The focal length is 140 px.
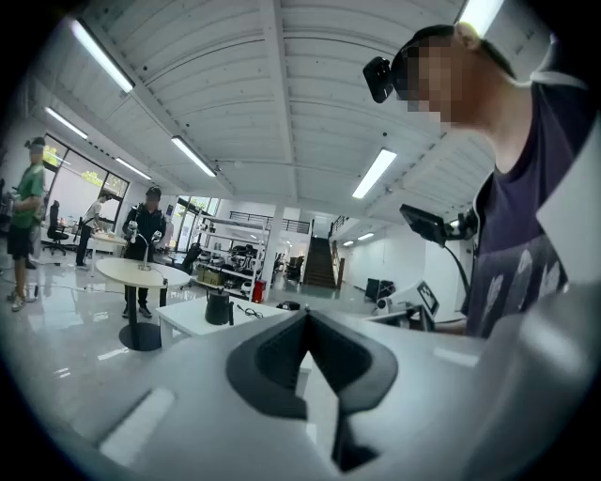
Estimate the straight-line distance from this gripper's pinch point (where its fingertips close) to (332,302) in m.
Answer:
3.932

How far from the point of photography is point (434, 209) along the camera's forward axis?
8.925 ft

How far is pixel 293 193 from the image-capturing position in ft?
10.914

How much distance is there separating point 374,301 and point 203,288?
454.8 centimetres

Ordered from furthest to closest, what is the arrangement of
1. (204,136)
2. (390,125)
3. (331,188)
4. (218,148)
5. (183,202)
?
(183,202) > (331,188) > (218,148) > (204,136) > (390,125)

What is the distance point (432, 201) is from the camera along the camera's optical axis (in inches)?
97.52

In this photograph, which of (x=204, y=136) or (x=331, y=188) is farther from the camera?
(x=331, y=188)

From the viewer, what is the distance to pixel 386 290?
141.43 inches

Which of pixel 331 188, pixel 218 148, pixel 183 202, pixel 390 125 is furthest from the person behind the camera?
pixel 183 202

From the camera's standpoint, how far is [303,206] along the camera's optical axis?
12.383 ft

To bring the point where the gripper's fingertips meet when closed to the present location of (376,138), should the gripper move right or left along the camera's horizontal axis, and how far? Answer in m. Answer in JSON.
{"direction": "right", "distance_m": 0.936}

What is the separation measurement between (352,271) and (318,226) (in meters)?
2.107

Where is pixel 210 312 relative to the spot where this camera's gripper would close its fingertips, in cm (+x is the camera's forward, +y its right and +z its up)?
(51.3, -50.7, -33.1)

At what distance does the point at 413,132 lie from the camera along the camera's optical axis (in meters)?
1.264

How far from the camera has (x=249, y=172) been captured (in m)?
2.721

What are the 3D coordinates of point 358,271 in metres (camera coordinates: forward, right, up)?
(4.768, 1.875, -1.097)

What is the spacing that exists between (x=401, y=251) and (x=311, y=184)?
294.6cm

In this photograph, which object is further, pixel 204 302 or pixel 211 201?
pixel 211 201

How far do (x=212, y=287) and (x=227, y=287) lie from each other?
36.2 cm

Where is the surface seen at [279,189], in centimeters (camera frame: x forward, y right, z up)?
(332.8, -63.0, 124.6)

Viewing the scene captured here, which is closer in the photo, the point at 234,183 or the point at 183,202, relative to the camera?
the point at 234,183

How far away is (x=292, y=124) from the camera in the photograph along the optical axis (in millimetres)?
1550

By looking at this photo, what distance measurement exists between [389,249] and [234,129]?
4649 millimetres

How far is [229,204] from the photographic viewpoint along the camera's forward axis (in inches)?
158.49

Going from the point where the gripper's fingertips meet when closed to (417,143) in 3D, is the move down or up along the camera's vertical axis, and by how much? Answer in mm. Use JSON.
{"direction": "up", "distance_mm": 1359}

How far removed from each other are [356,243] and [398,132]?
159.68 inches

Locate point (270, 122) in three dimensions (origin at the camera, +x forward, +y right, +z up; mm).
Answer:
(1531, -452, 1555)
